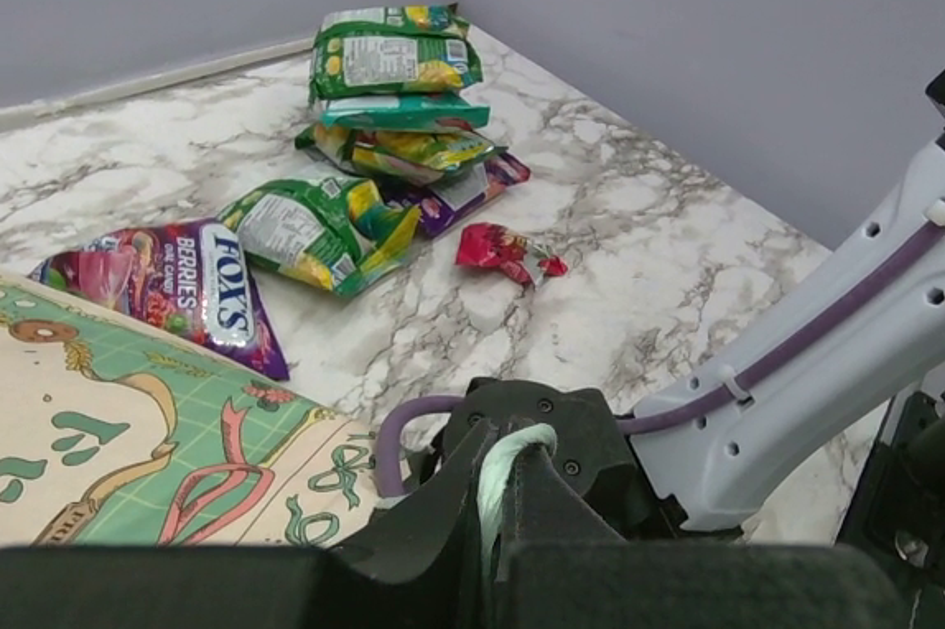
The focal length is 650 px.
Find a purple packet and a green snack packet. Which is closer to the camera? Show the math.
Purple packet: pixel (176, 277), depth ≈ 40.6 cm
Green snack packet: pixel (422, 158), depth ≈ 54.8 cm
Depths: 40.6 < 54.8
Closer: purple packet
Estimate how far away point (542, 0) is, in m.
0.847
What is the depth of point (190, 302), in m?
0.405
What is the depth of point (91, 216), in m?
0.483
